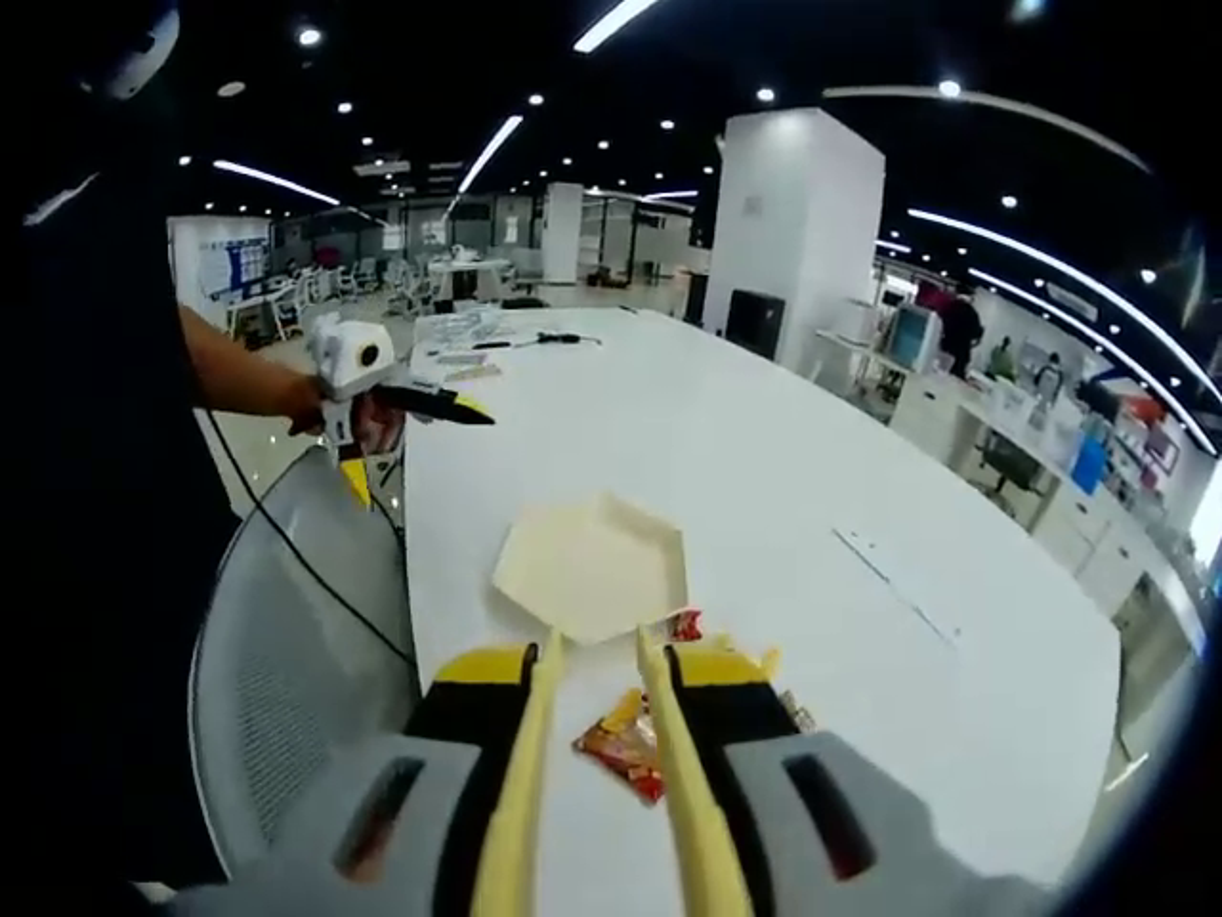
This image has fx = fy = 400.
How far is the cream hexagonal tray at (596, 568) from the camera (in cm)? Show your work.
Real size ~ 20.3 cm
Edges: (513, 527), (676, 609)
Apparent size = sqrt((676 - 513)**2 + (609 - 527)**2) = 182 px
Depth = focal length * real size / apparent size = 400 * 20.3 / 182 = 44.6 cm
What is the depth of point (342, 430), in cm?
31.3
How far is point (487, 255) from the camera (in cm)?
560.8
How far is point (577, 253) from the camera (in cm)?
587.8
